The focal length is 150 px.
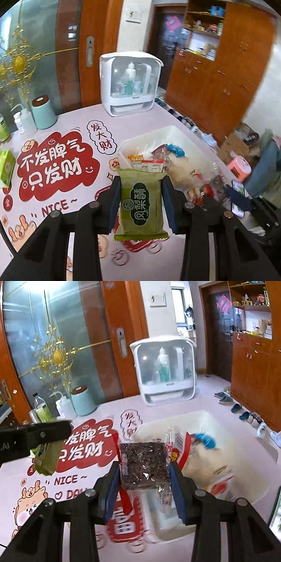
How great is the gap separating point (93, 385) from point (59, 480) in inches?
21.74

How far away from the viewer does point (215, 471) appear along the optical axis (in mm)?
318

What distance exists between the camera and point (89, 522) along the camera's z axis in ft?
0.193

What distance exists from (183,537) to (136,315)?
807 millimetres

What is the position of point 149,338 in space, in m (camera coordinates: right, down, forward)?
(0.038, -0.345, 0.538)

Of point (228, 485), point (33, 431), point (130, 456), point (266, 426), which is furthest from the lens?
point (266, 426)

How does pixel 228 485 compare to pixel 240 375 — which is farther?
pixel 240 375

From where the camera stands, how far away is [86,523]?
2.21 inches

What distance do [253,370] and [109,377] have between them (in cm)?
179.5

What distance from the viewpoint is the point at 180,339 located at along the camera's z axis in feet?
1.706

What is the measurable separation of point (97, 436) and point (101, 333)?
0.513 meters

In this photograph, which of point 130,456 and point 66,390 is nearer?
point 130,456

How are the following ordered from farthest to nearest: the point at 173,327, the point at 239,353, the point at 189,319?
the point at 189,319, the point at 239,353, the point at 173,327

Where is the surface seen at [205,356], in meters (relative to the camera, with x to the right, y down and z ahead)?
(1.466, -1.498, 2.829)

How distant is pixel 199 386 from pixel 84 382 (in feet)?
7.564

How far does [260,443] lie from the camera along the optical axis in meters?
0.366

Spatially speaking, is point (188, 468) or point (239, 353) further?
point (239, 353)

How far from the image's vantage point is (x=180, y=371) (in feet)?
1.904

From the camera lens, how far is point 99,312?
22.02 inches

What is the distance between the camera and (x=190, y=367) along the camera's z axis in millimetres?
578

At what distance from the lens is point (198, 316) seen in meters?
2.367

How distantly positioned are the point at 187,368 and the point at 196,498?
1.980ft

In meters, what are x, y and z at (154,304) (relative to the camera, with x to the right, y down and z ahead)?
(0.065, -0.580, 0.547)
